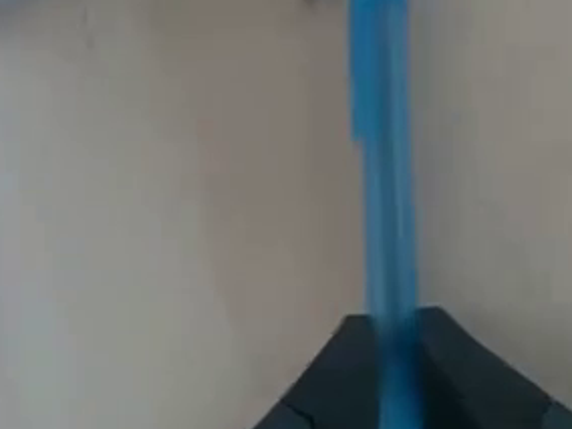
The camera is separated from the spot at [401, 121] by 10.1 centimetres.
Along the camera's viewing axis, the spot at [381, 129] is 10.2 centimetres out.
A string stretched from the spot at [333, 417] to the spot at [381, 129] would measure 4.9 centimetres.
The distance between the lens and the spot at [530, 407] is 7.0 centimetres.
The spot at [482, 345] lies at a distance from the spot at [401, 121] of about 3.6 centimetres.
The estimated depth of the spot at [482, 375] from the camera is 7.9 centimetres.
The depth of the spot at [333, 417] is 6.9 centimetres.
